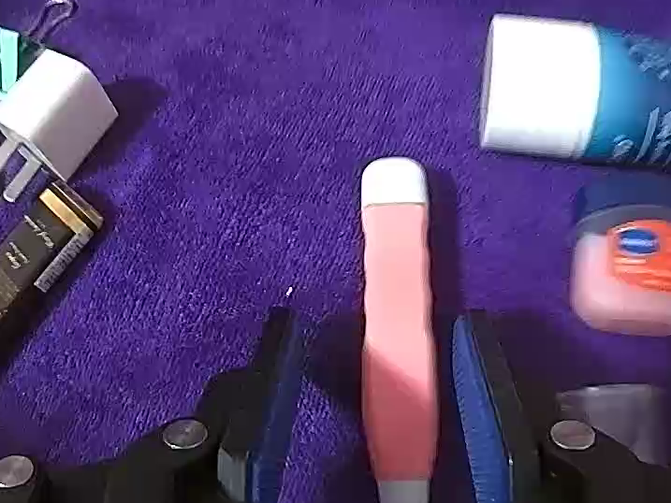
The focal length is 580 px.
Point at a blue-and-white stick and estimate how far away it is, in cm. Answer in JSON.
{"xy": [625, 96], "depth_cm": 12.9}
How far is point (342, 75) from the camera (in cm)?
17.6
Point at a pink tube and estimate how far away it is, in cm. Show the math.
Pixel: (397, 309)
Endpoints: (362, 346), (436, 344)
Apparent size = sqrt((436 - 362)^2 + (346 - 344)^2) = 74 px
Physical size ≈ 1.6 cm
Depth = focal length * physical size / apparent size = 580 * 1.6 / 74 = 12.5 cm
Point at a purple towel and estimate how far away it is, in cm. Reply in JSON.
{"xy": [255, 66], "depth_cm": 18.0}
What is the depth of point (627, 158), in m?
0.139
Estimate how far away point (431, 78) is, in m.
0.173
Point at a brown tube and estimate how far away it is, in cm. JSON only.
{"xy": [7, 292], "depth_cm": 13.2}
